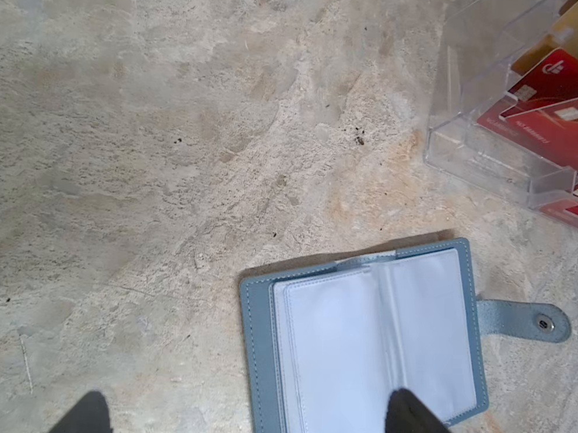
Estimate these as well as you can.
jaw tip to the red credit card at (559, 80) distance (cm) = 24.9
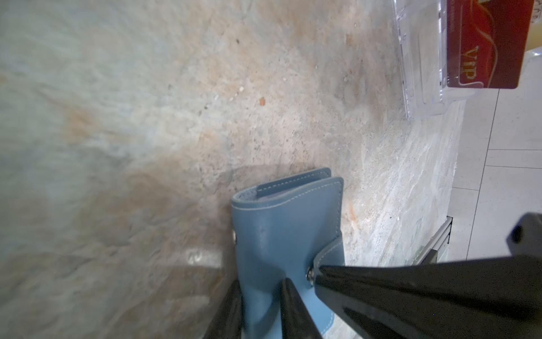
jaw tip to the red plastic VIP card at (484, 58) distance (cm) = 26.4
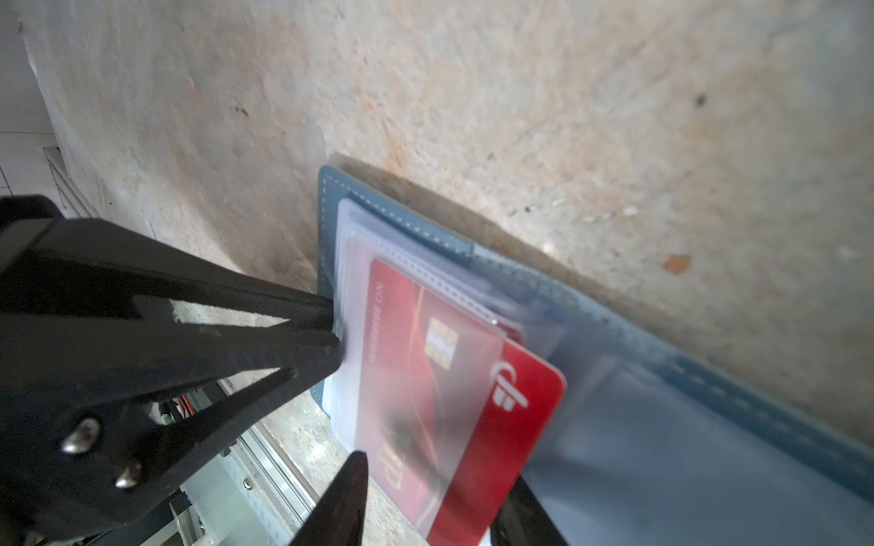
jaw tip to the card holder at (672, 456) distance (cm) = 6.4
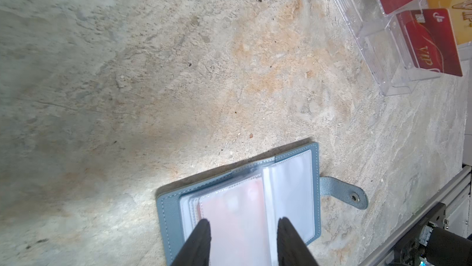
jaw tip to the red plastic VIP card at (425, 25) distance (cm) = 27.0
